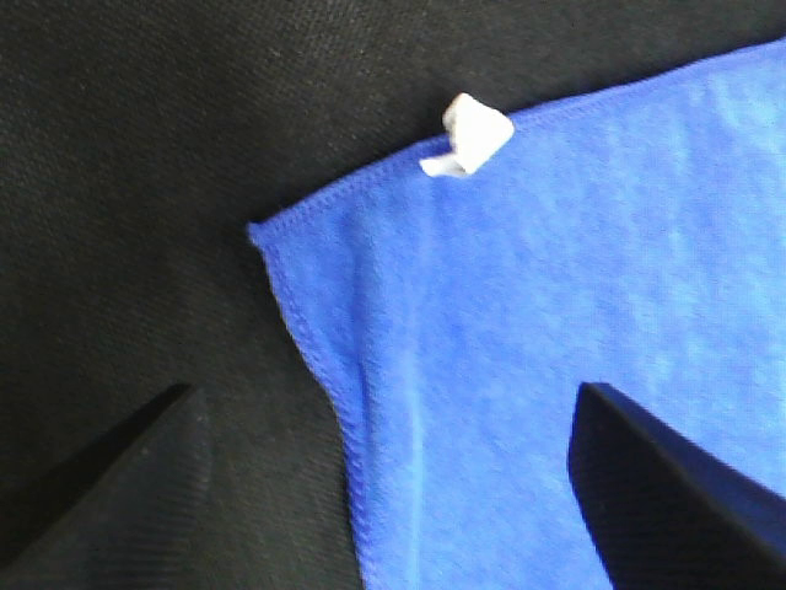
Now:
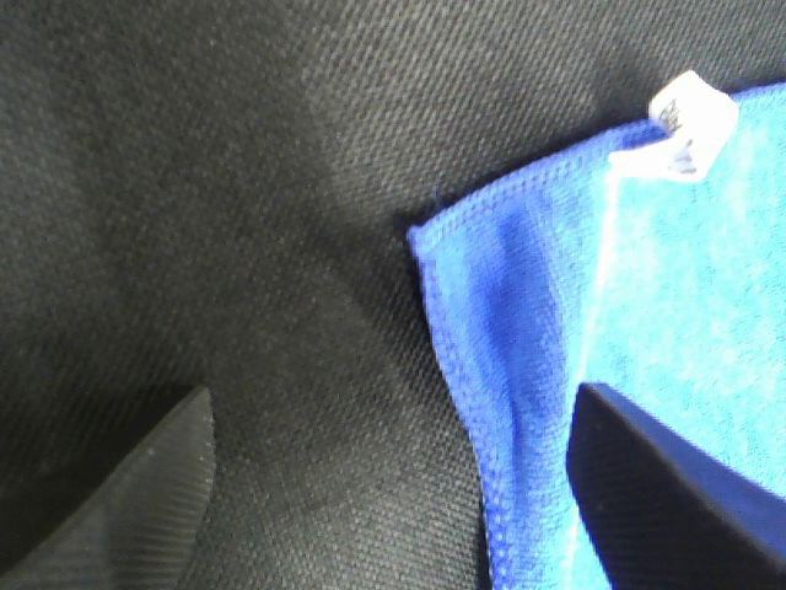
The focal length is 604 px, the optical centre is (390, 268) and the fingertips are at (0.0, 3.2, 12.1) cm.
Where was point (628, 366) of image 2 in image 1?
[462, 333]
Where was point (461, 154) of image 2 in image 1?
[301, 164]
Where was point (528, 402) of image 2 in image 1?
[368, 362]
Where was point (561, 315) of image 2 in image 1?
[387, 290]
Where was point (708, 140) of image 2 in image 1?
[480, 146]
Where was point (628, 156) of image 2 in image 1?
[435, 162]
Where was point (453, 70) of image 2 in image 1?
[289, 99]
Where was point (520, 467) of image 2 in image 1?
[367, 417]
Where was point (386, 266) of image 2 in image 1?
[242, 255]
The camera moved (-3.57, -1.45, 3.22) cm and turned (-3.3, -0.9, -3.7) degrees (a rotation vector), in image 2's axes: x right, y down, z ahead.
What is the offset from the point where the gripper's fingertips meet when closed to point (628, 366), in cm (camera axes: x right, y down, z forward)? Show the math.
Same point in image 1: (462, 333)
Lens distortion: small
With the camera's turn undone = (462, 333) rotated by (3.3, 0.9, 3.7) degrees = (468, 303)
Shift in x = 468 - 628 = -160 px
Pixels from centre = 468 - 390 = 78 px
Depth = (focal length * move right - pixels from centre * move ahead) / shift = (604 * (-3.57) - 78 * 3.22) / (-160) = (-2156.28 - 251.16) / (-160) = -2407.44 / (-160) = 15.0 cm
Right of the camera = (x - centre x) * depth / focal length = (628 - 390) * 15.0 / 604 = 5.9 cm
Down from the camera = (y - centre y) * depth / focal length = (366 - 268) * 15.0 / 604 = 2.4 cm
Offset = (right, down, depth) - fingertips = (5.9, 2.4, 15.0) - (0.0, 3.2, 12.1) = (5.9, -0.8, 2.9) cm
If I closed now, would that point be between the fingertips? no
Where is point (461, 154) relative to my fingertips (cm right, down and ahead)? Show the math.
Same point in image 1: (301, 164)
Lens distortion: small
With the camera's turn undone = (301, 164) rotated by (3.3, 0.9, 3.7) degrees = (318, 123)
Shift in x = 318 - 461 = -143 px
Pixels from centre = 318 - 390 = -72 px
Depth = (focal length * move right - pixels from centre * move ahead) / shift = (604 * (-3.57) - (-72) * 3.22) / (-143) = (-2156.28 - (-231.84)) / (-143) = -1924.44 / (-143) = 13.5 cm
Right of the camera = (x - centre x) * depth / focal length = (461 - 390) * 13.5 / 604 = 1.6 cm
Down from the camera = (y - centre y) * depth / focal length = (154 - 268) * 13.5 / 604 = -2.5 cm
Offset = (right, down, depth) - fingertips = (1.6, -2.5, 13.5) - (0.0, 3.2, 12.1) = (1.6, -5.7, 1.4) cm
If I closed now, would that point be between the fingertips? no
